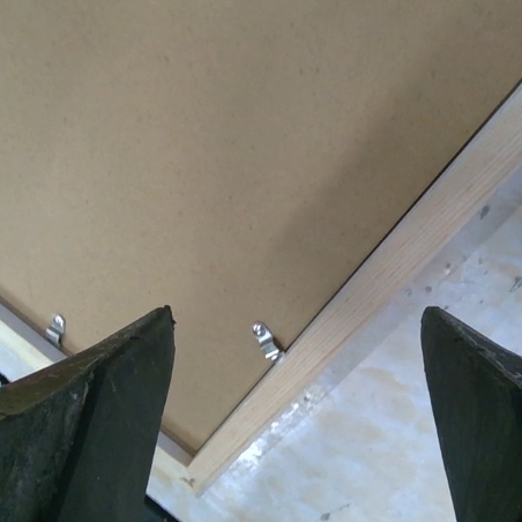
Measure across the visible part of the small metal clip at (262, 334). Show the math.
Real size ≈ 1.9 cm
Endpoints: (255, 321), (277, 360)
Apparent size = √((277 - 255)² + (360 - 321)²) = 45 px
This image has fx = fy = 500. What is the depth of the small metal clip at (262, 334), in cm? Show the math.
Depth = focal length · real size / apparent size = 500 · 1.9 / 45 = 21.1 cm
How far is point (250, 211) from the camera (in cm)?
19.1
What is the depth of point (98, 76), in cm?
18.7
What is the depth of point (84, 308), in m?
0.238
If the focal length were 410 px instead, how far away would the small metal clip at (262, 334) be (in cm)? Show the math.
Depth = focal length · real size / apparent size = 410 · 1.9 / 45 = 17.3 cm
